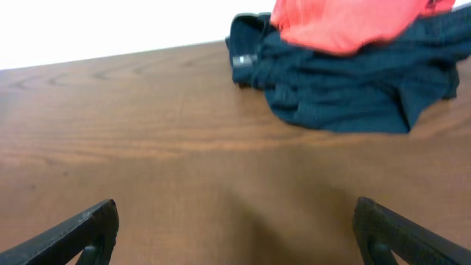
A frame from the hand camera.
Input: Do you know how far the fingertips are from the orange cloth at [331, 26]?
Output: Approx. 261 millimeters.
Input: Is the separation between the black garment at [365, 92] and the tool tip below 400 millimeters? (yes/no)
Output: Yes.
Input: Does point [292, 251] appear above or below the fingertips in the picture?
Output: Below.
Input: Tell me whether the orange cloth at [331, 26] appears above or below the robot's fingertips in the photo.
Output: Above.
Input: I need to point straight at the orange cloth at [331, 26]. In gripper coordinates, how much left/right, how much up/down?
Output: Right: 111 millimeters, up: 68 millimeters.
